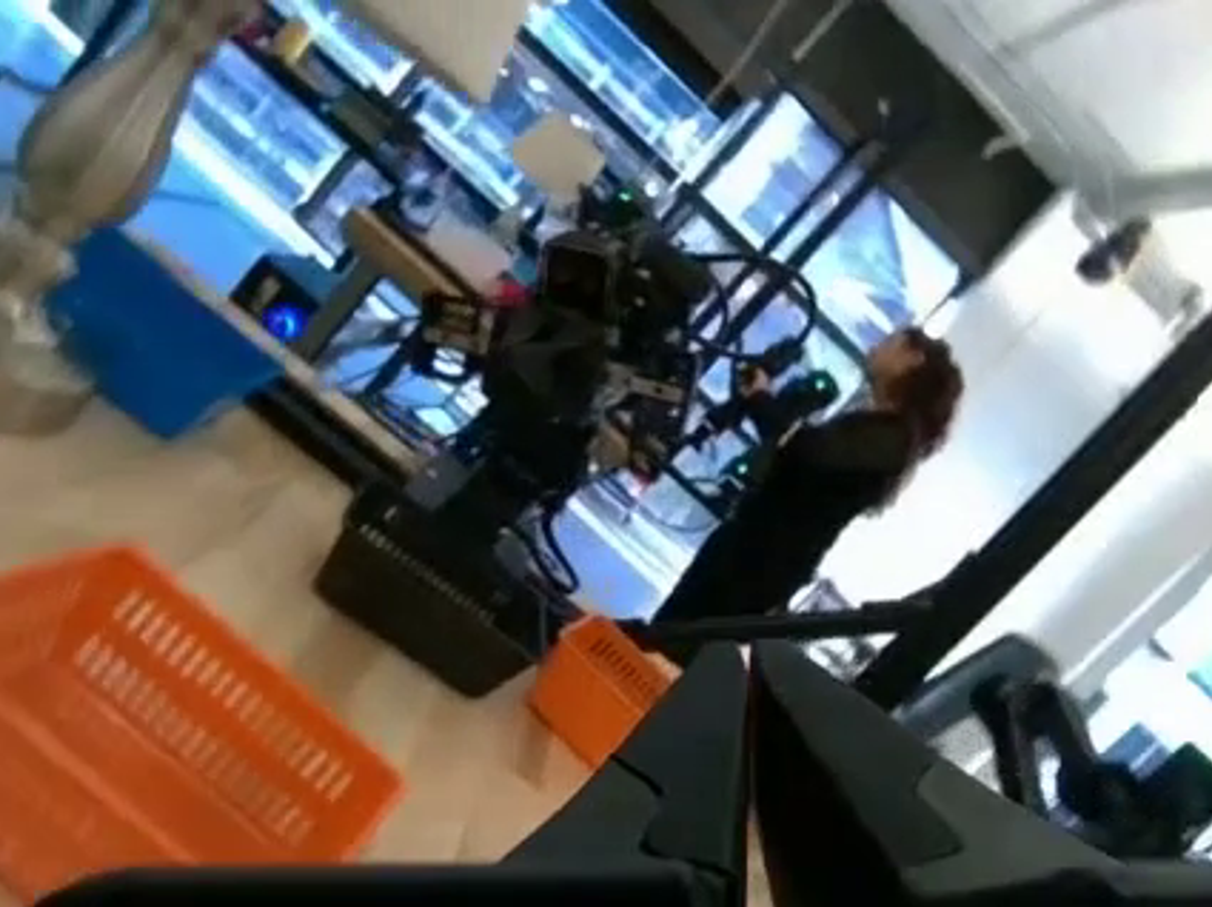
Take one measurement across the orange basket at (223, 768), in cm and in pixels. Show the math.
Physical span ≈ 11.7 cm
Edges: (10, 882), (213, 614)
Span in the image = √((213 - 10)² + (882 - 614)²) = 336 px
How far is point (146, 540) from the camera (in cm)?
48.5
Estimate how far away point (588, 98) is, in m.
4.187
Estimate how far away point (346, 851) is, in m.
0.365
